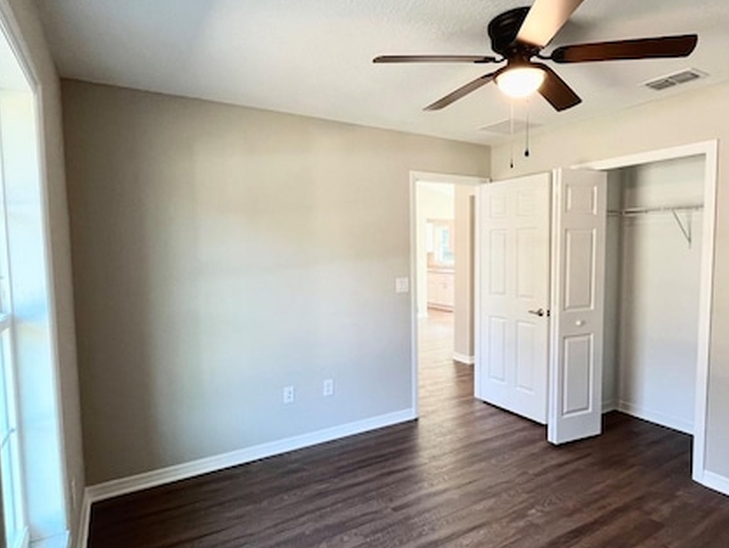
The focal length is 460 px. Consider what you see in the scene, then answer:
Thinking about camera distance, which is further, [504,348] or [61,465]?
[504,348]

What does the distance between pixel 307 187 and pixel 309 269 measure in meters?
0.60

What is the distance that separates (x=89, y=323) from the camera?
286 centimetres

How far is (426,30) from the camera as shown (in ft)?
6.94

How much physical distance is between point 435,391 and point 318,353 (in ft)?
5.53

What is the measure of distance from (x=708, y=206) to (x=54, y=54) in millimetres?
3689

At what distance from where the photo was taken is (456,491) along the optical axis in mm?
2769

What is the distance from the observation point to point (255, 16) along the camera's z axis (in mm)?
2037

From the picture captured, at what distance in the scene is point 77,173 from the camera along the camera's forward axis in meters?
2.81

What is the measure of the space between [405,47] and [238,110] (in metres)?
1.37

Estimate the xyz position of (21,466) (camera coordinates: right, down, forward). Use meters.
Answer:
(-1.23, 0.70, 1.77)

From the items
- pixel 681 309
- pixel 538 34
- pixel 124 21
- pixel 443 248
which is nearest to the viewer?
pixel 538 34

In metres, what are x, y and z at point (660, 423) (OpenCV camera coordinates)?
(2.49, 1.25, 3.67)

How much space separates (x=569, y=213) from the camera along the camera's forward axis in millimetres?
3269

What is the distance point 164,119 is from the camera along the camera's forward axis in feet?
9.87

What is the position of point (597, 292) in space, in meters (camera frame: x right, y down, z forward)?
(1.81, 0.15, 3.44)

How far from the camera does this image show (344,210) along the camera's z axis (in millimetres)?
3586

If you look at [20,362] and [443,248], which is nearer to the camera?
[20,362]

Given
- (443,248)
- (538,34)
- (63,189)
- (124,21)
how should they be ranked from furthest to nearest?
(443,248) > (63,189) > (124,21) > (538,34)

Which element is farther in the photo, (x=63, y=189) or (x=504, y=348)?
(x=504, y=348)

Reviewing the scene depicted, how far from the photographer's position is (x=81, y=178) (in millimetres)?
2817

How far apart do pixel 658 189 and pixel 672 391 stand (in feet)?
5.46

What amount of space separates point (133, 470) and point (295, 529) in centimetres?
119
